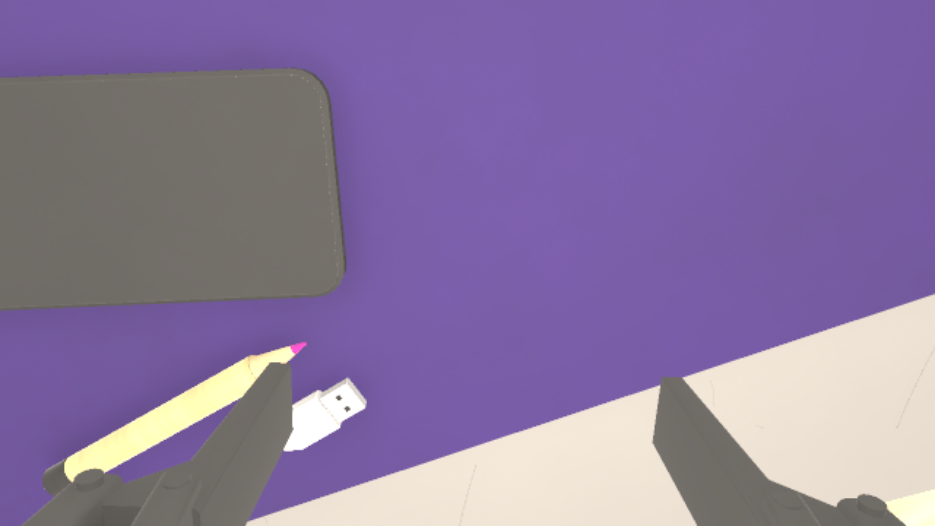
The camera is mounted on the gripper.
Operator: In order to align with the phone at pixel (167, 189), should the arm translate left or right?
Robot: left
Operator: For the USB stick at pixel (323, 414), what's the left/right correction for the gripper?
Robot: 5.3 centimeters to the left
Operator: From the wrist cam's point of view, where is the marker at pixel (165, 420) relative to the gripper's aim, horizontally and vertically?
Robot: 10.7 centimeters to the left and 3.0 centimeters down
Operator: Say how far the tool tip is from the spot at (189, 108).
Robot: 12.2 centimeters
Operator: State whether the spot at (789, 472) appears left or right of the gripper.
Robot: right
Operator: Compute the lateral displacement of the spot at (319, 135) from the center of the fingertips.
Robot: 4.7 centimeters to the left
